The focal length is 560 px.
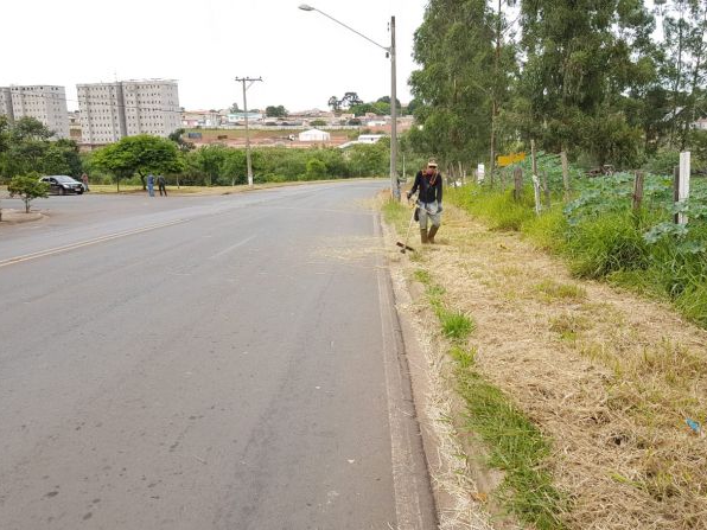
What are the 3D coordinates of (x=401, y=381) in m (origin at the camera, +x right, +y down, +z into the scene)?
(0.39, 0.95, 4.60)

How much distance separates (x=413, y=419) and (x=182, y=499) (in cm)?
164

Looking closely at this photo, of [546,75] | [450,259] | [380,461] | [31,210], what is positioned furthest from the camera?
[31,210]

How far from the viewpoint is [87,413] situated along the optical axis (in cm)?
392

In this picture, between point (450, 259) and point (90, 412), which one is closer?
point (90, 412)

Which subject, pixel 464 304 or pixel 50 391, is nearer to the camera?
pixel 50 391

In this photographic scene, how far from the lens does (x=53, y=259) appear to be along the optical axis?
10228mm

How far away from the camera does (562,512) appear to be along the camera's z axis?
8.52 ft

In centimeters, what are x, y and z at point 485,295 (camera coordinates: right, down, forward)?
(157, 37, 666)

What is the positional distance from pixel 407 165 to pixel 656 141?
32.7m

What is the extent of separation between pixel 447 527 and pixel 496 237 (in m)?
9.15

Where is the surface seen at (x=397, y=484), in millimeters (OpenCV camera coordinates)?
(248, 1220, 3130)

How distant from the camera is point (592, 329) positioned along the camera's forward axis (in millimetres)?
5201

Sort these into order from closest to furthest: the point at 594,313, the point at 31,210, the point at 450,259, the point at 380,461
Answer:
the point at 380,461 → the point at 594,313 → the point at 450,259 → the point at 31,210

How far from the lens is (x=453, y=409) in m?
3.96

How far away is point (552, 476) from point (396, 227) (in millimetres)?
11630

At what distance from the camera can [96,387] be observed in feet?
14.3

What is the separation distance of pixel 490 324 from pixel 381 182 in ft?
187

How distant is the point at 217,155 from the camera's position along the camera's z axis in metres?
66.8

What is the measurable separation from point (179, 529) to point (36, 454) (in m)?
1.25

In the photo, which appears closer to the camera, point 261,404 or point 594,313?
point 261,404

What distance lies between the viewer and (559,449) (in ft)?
10.3

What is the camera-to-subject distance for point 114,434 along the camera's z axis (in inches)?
143
